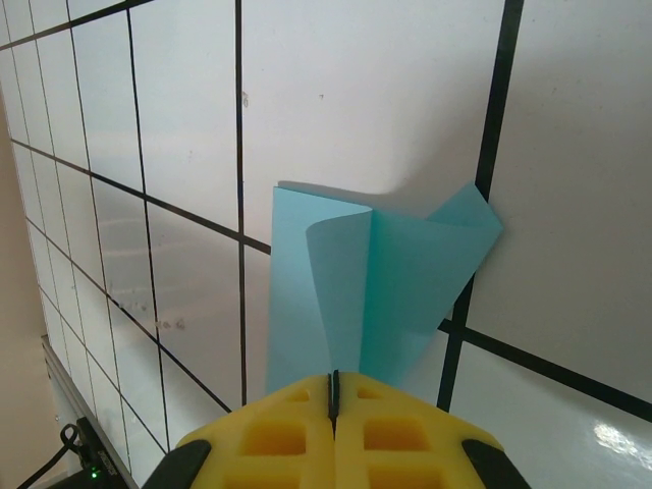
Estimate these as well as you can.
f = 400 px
farther item, the sheet at [377, 295] vs the spot at pixel [649, 157]: the sheet at [377, 295]
the spot at pixel [237, 443] depth from viewpoint: 6.3 centimetres
viewer distance to the spot at pixel [326, 199]: 13.0 centimetres
viewer distance to the spot at pixel [297, 367]: 15.8 centimetres
